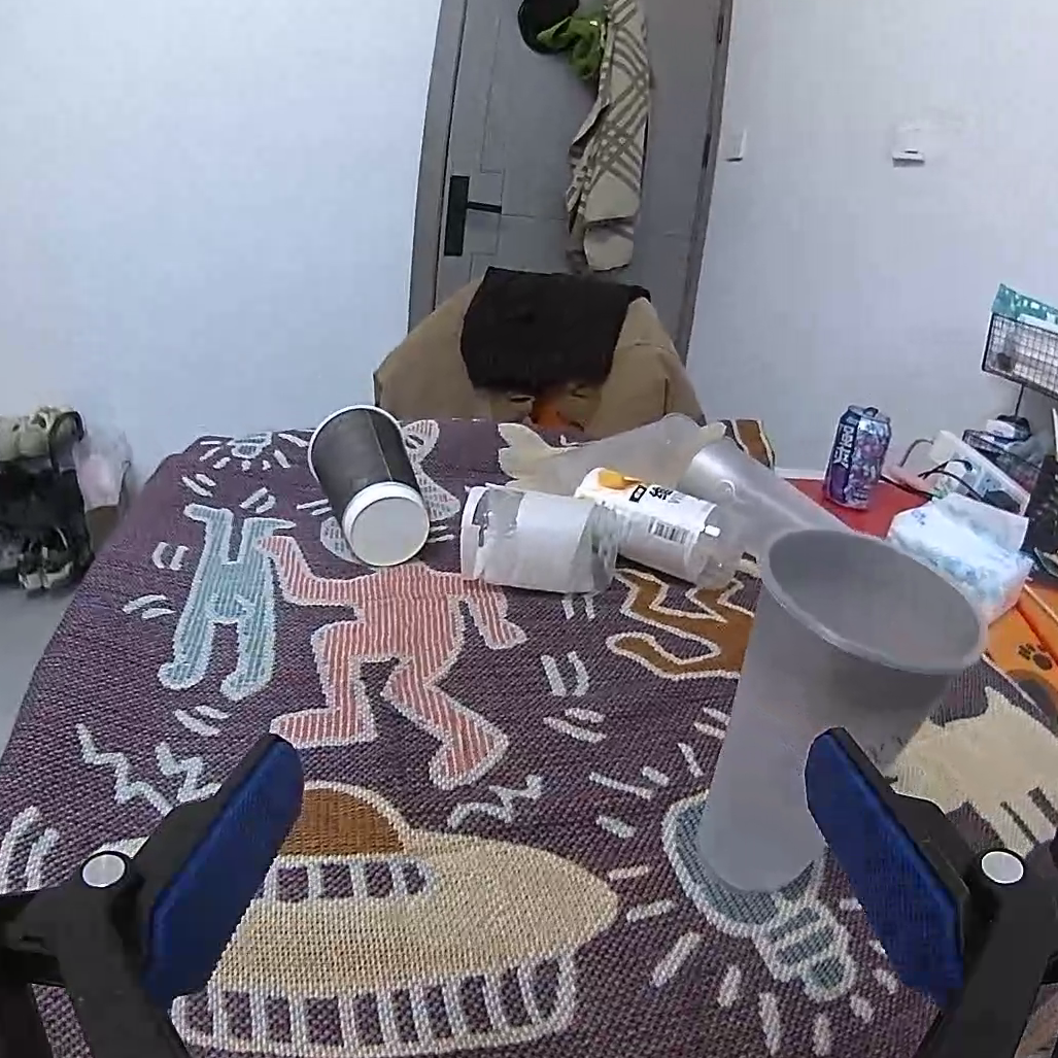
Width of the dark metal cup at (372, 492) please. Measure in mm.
69
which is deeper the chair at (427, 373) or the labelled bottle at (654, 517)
chair
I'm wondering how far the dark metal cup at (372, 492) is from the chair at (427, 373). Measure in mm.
758
